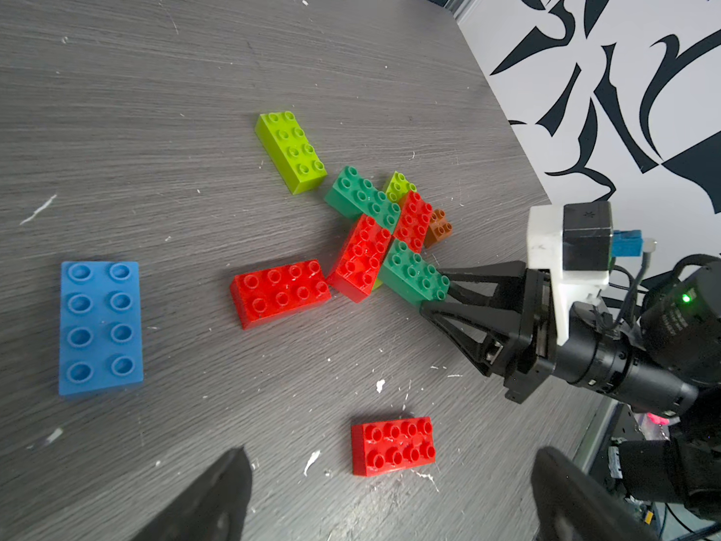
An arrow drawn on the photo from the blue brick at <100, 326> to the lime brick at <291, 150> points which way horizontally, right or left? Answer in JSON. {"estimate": "right"}
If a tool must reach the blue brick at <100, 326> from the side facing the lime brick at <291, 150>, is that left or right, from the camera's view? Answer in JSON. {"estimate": "right"}
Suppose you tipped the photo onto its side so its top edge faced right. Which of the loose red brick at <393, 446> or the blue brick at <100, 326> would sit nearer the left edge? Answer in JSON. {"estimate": "the loose red brick"}
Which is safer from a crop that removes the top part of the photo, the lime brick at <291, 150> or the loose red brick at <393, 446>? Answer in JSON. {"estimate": "the loose red brick"}
